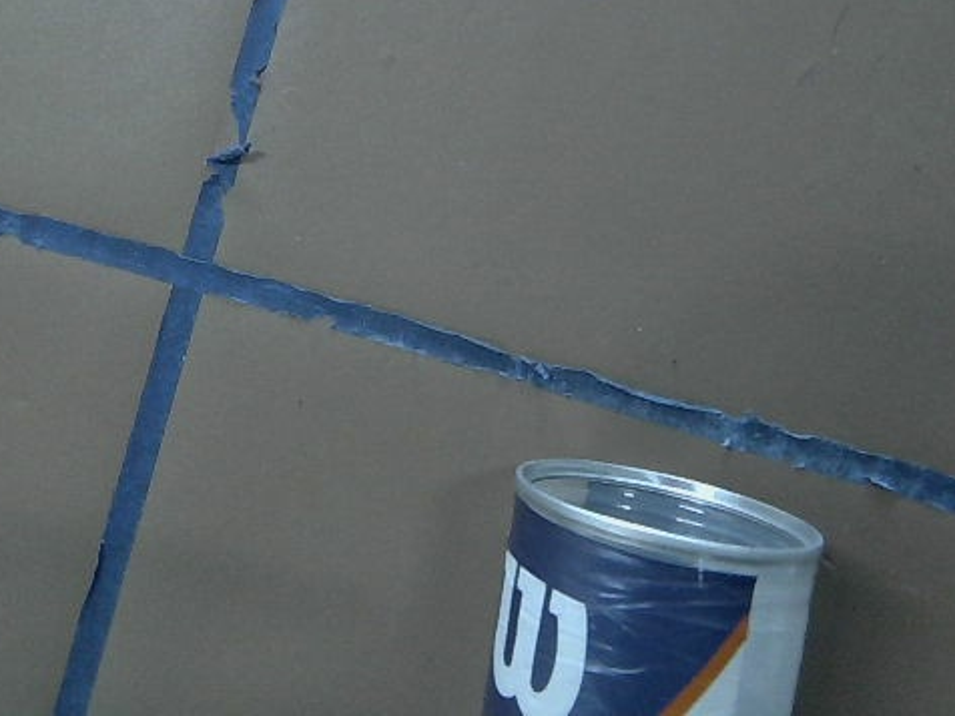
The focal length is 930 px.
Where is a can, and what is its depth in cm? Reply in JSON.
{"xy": [659, 590], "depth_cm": 20.3}
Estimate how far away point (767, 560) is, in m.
0.203
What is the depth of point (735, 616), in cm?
20.3
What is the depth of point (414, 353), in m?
0.284
